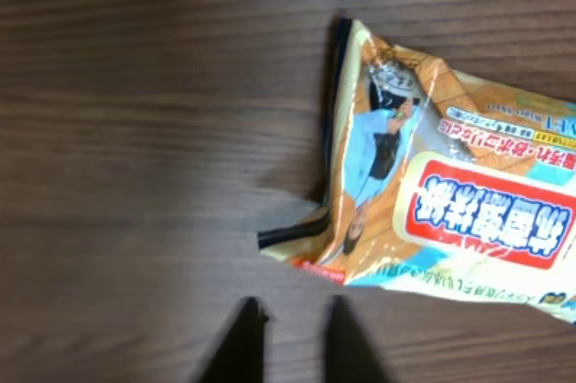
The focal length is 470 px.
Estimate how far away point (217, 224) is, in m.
0.269
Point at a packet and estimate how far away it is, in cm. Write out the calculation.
Location: (511, 192)
Endpoints: (461, 299), (527, 91)
Span in pixels = √((527 - 461)² + (299 - 91)²) = 218 px
Physical span ≈ 11.7 cm
Distance from the camera = focal length · physical span / span in pixels = 470 · 11.7 / 218 = 25.2 cm
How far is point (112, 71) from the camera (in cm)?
22.6
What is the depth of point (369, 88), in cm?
21.5
